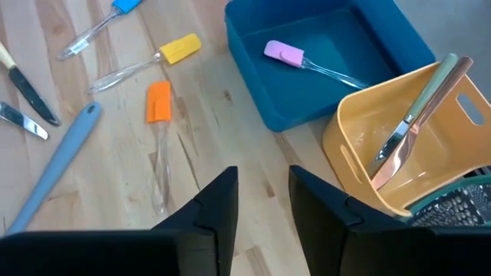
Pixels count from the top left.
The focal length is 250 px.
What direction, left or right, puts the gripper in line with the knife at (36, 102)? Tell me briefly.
The knife at (36, 102)? left.
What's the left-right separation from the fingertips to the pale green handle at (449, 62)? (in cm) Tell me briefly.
Should be 24.9 cm to the right.
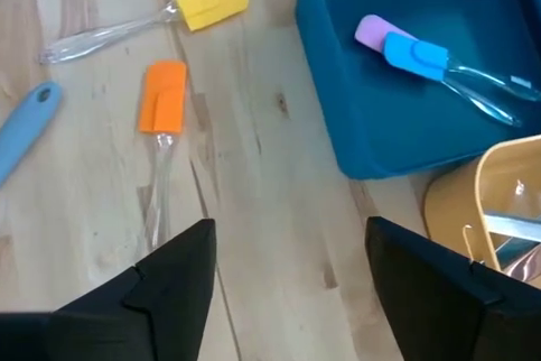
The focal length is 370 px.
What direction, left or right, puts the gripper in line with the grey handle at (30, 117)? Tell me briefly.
The grey handle at (30, 117)? left.
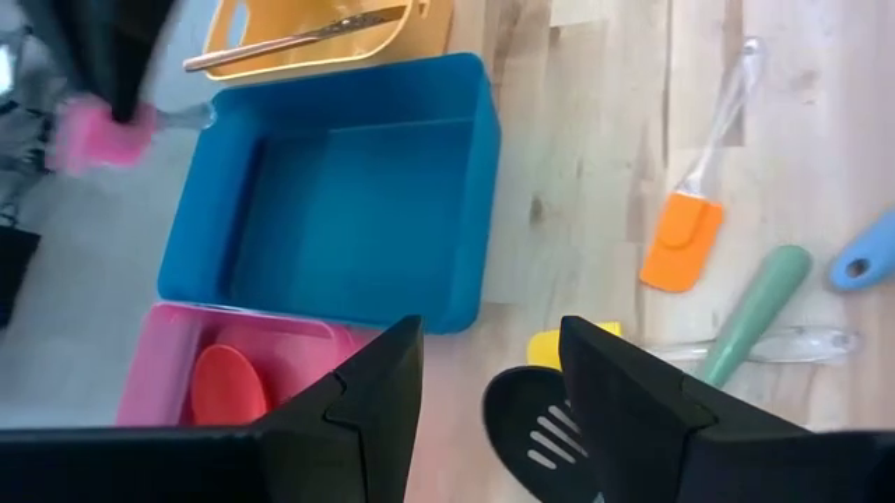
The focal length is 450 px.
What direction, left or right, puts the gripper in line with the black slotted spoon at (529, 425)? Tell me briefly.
The black slotted spoon at (529, 425)? right.
